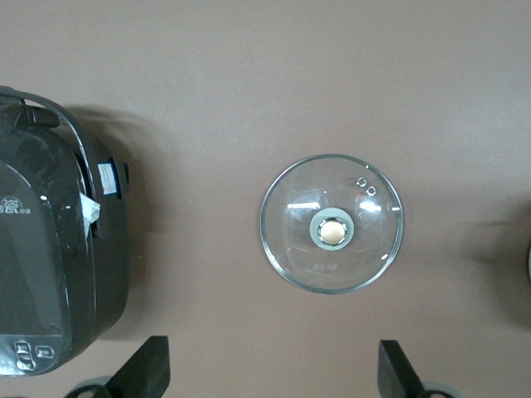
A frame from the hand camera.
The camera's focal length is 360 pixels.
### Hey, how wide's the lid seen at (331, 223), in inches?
approx. 9.5 inches

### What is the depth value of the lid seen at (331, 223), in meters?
approx. 0.555 meters

